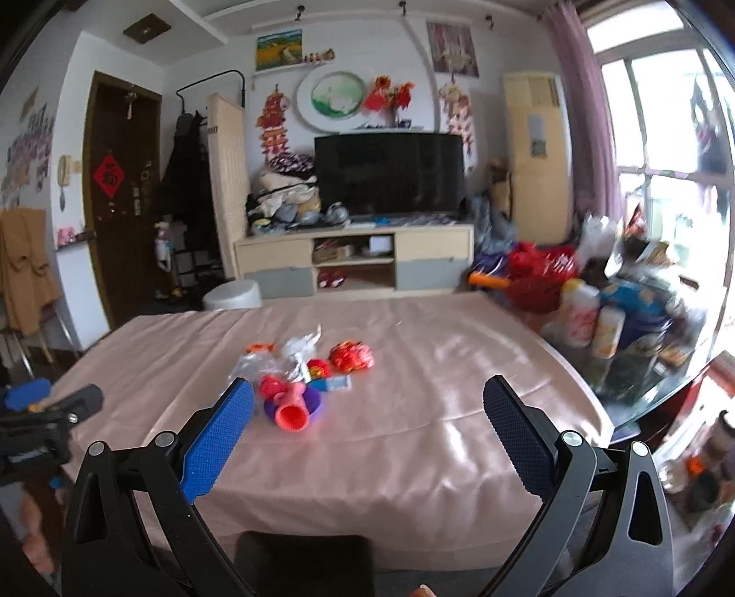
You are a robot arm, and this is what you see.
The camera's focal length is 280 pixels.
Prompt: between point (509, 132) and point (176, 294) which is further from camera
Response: point (176, 294)

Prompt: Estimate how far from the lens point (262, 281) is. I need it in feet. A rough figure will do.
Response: The depth is 6 ft.

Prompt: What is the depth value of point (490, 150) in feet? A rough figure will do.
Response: Around 6 ft.

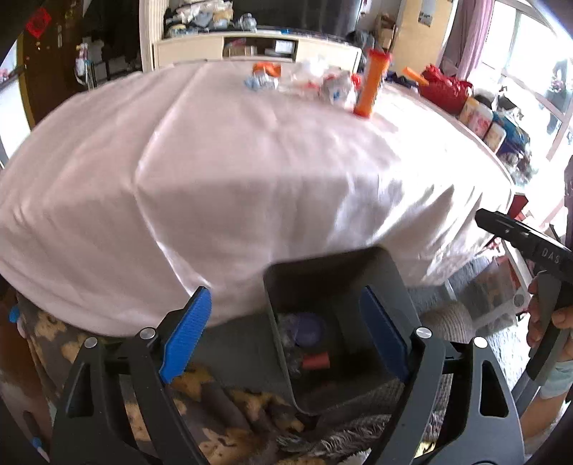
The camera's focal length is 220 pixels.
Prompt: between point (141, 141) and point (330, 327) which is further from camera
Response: point (330, 327)

